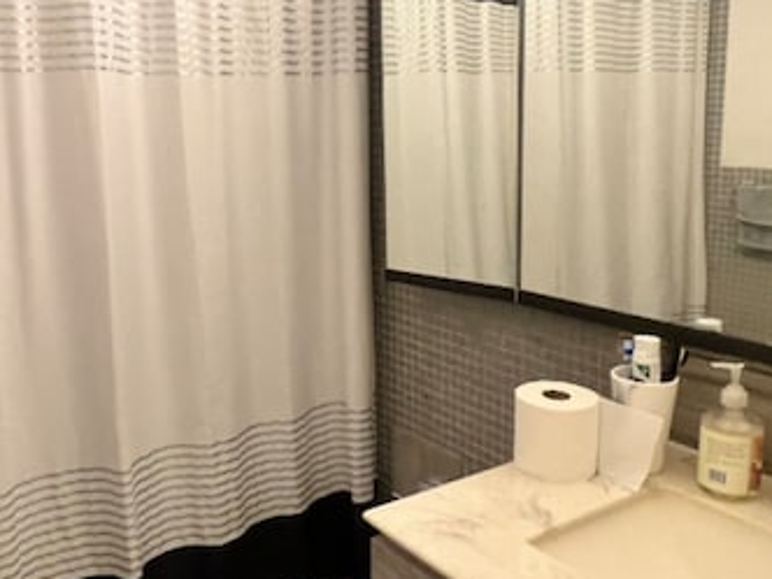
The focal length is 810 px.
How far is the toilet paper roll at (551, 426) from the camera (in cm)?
122.6
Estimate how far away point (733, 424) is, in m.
1.148
